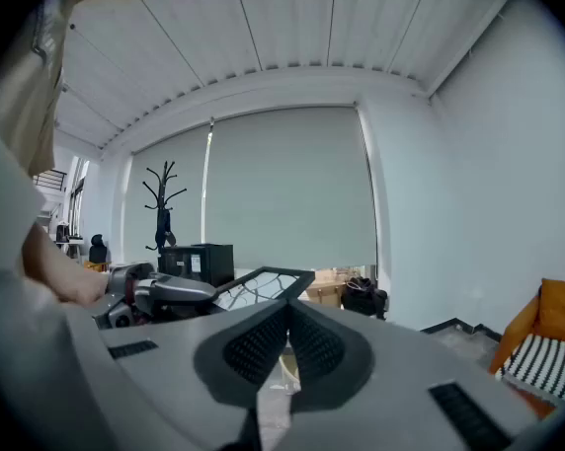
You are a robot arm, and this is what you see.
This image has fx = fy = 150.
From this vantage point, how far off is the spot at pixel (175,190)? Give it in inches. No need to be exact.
62 in
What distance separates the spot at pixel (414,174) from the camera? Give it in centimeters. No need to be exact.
102 cm
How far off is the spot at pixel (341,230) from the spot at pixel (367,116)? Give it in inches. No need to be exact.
46 in
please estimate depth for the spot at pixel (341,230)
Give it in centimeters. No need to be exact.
128 cm
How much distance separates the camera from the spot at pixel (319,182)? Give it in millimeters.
1337 mm
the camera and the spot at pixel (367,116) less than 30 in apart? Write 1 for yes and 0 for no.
0
